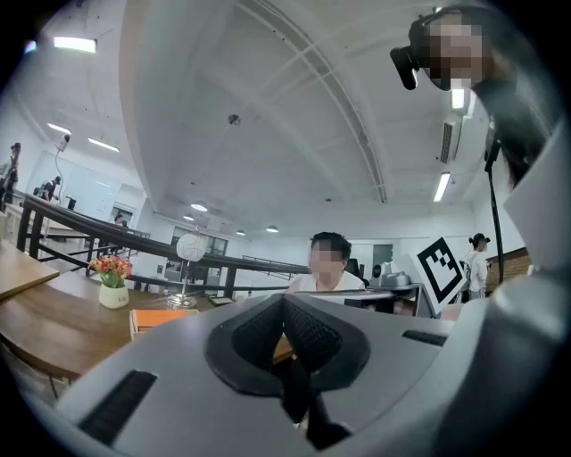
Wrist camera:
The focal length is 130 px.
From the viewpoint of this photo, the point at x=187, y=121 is 2.0m away.
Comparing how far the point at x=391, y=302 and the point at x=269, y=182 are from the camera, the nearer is the point at x=391, y=302.
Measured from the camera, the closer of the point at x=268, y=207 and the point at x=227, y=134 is the point at x=227, y=134.
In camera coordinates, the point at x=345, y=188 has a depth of 3.7m.
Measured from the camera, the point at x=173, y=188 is 4.1m away.
